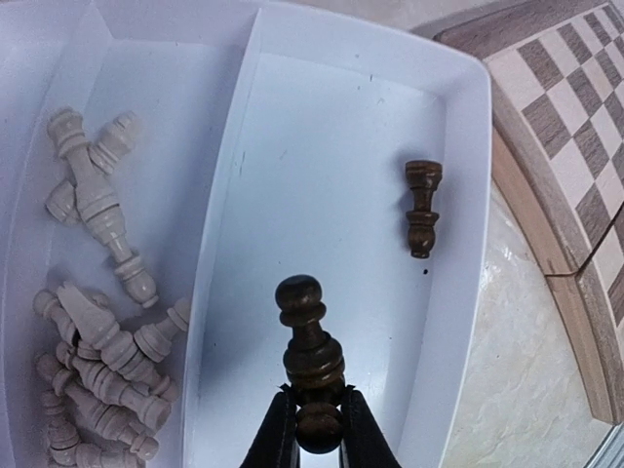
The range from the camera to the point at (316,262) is 14.6 cm.
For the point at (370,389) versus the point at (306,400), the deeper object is the point at (370,389).
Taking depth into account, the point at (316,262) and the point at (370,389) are 6.4 cm apart.
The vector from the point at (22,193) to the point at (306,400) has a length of 12.9 cm.
